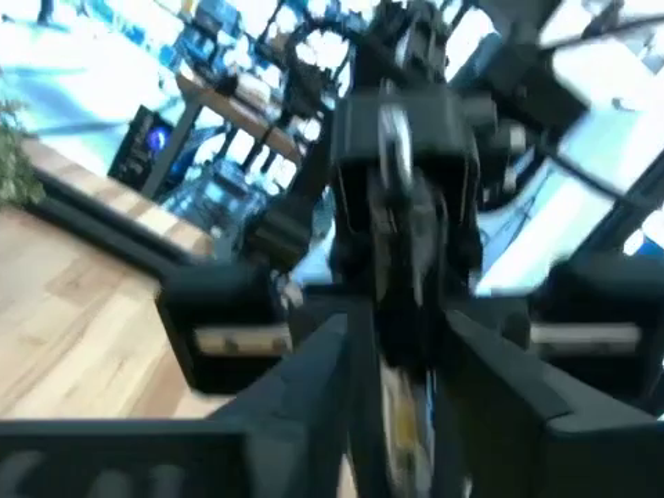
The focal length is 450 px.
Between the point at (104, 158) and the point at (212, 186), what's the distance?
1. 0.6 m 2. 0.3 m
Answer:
1. 0.6 m
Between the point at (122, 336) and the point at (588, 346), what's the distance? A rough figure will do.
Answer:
0.4 m
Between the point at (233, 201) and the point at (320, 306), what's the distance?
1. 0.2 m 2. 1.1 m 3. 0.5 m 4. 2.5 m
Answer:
4. 2.5 m
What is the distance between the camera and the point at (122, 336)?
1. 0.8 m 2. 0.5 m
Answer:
2. 0.5 m
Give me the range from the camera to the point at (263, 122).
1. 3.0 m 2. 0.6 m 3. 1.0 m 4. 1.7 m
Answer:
4. 1.7 m
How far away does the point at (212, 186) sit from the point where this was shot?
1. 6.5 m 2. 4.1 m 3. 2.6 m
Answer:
3. 2.6 m
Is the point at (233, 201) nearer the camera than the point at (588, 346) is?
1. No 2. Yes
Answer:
1. No
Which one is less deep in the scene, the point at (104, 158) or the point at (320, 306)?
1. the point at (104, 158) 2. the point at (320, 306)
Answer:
2. the point at (320, 306)
